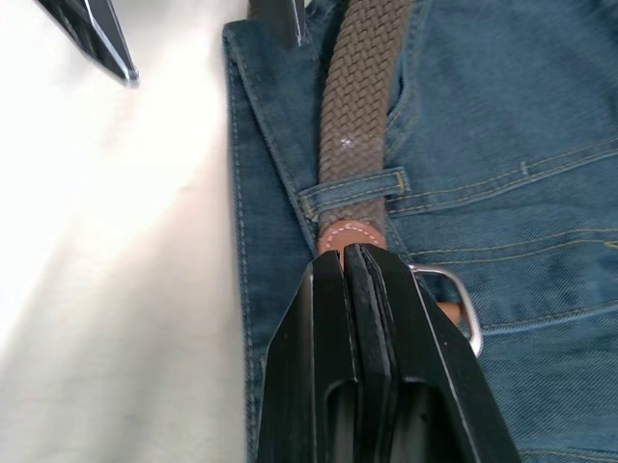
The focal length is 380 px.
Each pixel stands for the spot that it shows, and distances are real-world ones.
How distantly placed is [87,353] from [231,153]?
109 millimetres

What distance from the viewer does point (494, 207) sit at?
0.18 meters

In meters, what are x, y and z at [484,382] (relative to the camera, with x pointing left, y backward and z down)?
(-0.026, -0.056, 0.023)

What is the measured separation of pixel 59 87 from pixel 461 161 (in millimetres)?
213

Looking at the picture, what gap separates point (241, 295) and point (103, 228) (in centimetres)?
7.4

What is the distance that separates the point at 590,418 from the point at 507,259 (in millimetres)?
68

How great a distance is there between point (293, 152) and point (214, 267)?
63 mm

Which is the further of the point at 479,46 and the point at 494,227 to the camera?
the point at 479,46

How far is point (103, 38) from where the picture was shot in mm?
103

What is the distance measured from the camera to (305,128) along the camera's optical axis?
179 millimetres

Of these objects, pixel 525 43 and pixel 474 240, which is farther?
pixel 525 43

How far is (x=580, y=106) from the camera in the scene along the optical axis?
21.3cm

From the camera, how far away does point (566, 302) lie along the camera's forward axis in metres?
0.16

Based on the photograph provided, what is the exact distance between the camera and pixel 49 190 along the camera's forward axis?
0.18m

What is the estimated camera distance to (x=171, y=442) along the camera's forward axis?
0.14m

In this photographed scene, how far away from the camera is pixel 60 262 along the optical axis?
165mm

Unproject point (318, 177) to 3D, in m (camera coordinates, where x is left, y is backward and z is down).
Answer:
(-0.003, -0.165, -0.022)

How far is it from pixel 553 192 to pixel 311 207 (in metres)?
0.13

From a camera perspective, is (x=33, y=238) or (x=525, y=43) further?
(x=525, y=43)

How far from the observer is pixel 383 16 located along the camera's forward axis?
15.9 cm

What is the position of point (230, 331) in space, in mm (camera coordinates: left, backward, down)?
(34, -160, 44)
